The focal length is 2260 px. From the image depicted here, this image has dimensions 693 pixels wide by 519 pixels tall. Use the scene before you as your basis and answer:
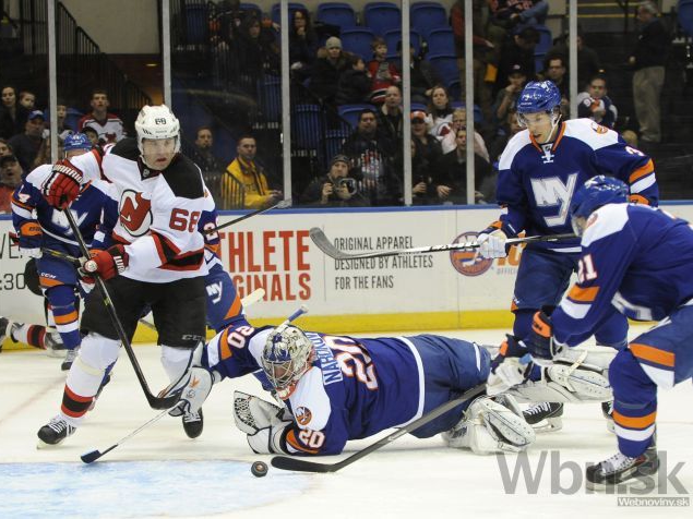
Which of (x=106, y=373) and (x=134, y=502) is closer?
(x=134, y=502)

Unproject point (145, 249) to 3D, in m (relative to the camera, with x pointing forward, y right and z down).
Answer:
(7.90, -0.70, -0.04)

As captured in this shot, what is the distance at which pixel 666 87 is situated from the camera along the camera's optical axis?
607 inches

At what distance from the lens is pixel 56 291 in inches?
472

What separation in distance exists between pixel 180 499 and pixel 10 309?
7.11 m

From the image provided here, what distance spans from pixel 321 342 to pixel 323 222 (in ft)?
22.1

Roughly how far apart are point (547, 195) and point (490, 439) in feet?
5.18

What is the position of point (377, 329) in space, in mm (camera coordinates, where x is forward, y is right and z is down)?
(14206, 192, 442)

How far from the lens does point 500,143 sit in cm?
1505

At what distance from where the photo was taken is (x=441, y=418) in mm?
7699

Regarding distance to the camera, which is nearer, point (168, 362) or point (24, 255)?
point (168, 362)

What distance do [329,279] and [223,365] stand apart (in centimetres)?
635

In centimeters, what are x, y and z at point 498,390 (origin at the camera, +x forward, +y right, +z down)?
(724, 49, 42)

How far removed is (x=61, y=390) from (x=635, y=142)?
18.7ft

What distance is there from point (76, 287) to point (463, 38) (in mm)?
3966

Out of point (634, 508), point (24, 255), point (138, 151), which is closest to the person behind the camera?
point (634, 508)

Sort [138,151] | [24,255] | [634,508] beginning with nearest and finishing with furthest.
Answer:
[634,508] → [138,151] → [24,255]

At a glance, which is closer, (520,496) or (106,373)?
(520,496)

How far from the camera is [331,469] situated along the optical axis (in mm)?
7006

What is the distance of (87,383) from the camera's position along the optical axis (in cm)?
807

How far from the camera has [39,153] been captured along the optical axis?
14.0 metres

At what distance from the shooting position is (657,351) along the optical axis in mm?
6167

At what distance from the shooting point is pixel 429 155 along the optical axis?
14.8m
